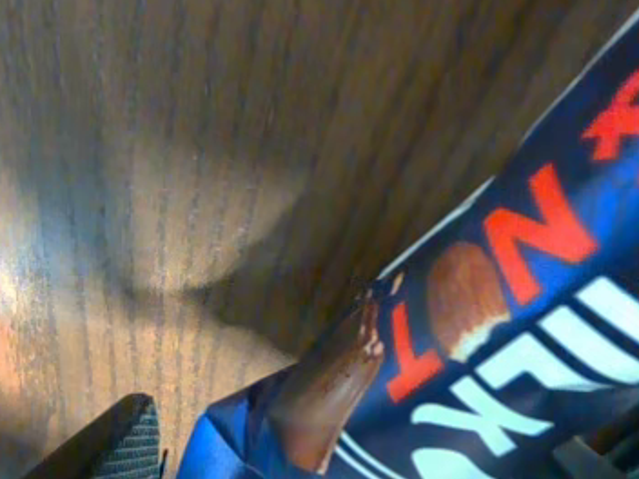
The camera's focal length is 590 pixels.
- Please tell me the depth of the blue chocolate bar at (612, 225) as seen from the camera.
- 1.7 in.
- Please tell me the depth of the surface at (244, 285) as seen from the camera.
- 3.7 in.
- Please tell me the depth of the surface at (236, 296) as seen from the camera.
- 3.8 in.
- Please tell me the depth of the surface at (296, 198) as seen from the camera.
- 3.1 in.
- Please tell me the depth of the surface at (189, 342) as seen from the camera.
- 4.3 in.
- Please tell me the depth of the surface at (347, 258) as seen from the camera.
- 3.3 in.
